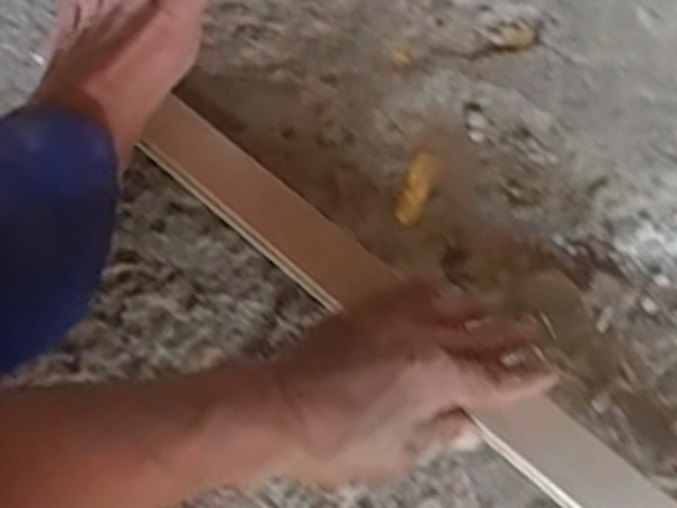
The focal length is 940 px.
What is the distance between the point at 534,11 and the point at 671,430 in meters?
0.318

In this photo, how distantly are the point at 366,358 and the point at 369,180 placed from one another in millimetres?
191

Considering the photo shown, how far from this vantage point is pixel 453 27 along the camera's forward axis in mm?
680

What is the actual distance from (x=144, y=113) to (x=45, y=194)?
12.3 centimetres

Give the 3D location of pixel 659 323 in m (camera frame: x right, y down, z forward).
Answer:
(0.199, 0.043, 0.575)

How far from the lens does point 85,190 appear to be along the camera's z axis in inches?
20.10

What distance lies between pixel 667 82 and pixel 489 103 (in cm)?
12.5

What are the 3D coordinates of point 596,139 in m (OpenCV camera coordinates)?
(0.175, -0.078, 0.625)

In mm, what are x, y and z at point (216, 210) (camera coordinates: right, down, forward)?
(-79, -29, 624)

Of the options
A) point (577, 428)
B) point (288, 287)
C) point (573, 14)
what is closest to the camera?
point (577, 428)

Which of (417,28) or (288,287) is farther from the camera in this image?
(417,28)

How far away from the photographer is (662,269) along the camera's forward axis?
589 mm

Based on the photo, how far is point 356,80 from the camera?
2.186 feet

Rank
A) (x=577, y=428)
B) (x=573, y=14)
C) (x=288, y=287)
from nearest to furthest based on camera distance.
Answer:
1. (x=577, y=428)
2. (x=288, y=287)
3. (x=573, y=14)

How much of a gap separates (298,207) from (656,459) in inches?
10.42

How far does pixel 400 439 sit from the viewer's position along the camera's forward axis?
0.468 meters

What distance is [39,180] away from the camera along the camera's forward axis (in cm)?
47.3

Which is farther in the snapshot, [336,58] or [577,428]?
[336,58]

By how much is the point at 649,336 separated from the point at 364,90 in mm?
256

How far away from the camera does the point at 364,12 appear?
0.694m

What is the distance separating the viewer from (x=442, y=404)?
0.485m

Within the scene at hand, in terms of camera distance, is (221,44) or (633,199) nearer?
(633,199)

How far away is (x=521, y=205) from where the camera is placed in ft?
2.045
